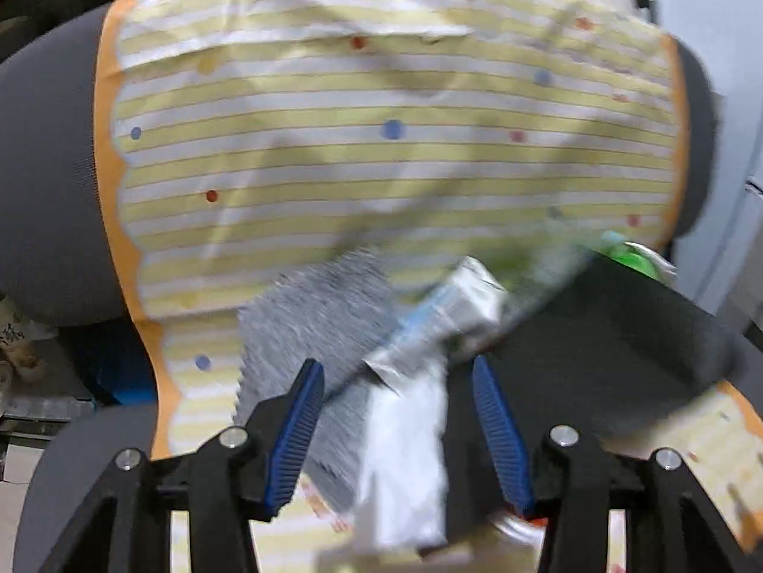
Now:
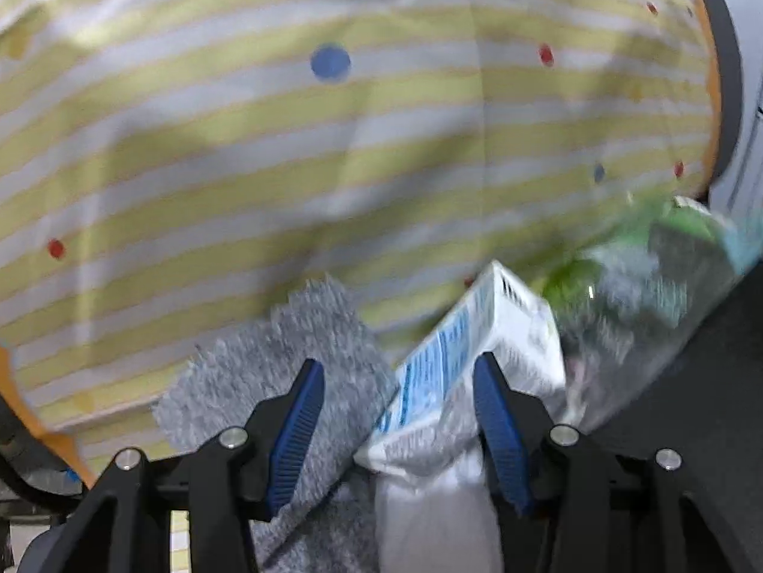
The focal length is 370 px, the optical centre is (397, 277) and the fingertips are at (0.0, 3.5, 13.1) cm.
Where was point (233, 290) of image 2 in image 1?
[316, 243]
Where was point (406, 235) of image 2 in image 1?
[419, 230]
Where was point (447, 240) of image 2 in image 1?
[443, 238]
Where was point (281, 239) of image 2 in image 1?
[350, 219]
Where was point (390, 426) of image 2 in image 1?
[391, 343]
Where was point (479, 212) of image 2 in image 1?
[465, 225]
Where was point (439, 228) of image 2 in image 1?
[439, 230]
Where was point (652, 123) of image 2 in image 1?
[608, 183]
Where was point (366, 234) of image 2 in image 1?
[396, 225]
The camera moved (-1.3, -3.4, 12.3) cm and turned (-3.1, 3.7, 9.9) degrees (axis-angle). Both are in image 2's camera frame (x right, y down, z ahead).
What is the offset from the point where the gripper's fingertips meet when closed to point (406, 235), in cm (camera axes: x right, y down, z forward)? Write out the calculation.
In image 1: (419, 230)
Lens distortion: too large to triangulate
Depth by eye ≈ 16.8 cm
Right of the camera = (x - centre x) * depth / focal length = (406 - 397) * 16.8 / 370 = 0.4 cm
Down from the camera = (y - centre y) * depth / focal length = (235 - 277) * 16.8 / 370 = -1.9 cm
From the fingertips = (right, down, depth) - fingertips = (0.4, -1.9, 16.8) - (0.0, 3.5, 13.1) = (0.4, -5.4, 3.7) cm
Between the fingers? no
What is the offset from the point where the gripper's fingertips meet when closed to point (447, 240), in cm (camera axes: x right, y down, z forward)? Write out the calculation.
In image 1: (443, 238)
Lens distortion: small
With the camera's turn undone = (443, 238) rotated by (3.1, -3.7, -9.9) degrees = (410, 213)
Disparity in x = 410 - 447 = -37 px
Pixels from centre = 410 - 397 = 13 px
Depth = (focal length * move right - pixels from centre * move ahead) / disparity = (370 * (-1.3) - 13 * 12.3) / (-37) = (-481 - 159.9) / (-37) = -640.9 / (-37) = 17.3 cm
Right of the camera = (x - centre x) * depth / focal length = (447 - 397) * 17.3 / 370 = 2.3 cm
Down from the camera = (y - centre y) * depth / focal length = (240 - 277) * 17.3 / 370 = -1.7 cm
From the fingertips = (right, down, depth) - fingertips = (2.3, -1.7, 17.3) - (0.0, 3.5, 13.1) = (2.3, -5.2, 4.2) cm
Between the fingers? no
